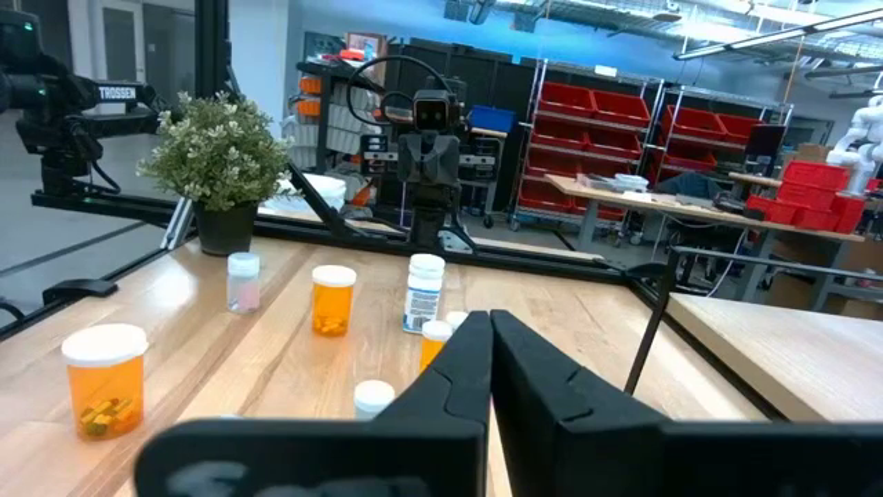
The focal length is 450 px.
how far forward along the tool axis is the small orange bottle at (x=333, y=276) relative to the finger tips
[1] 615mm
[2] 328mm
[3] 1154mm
2

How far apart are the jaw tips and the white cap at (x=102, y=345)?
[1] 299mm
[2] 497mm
1

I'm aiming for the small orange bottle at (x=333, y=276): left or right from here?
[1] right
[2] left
2

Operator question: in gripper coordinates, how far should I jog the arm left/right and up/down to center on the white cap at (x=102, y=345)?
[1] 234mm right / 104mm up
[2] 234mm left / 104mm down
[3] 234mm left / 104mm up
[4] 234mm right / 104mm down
2

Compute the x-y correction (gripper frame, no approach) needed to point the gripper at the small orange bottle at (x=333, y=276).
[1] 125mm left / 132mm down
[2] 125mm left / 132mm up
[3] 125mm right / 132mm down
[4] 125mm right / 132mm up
1

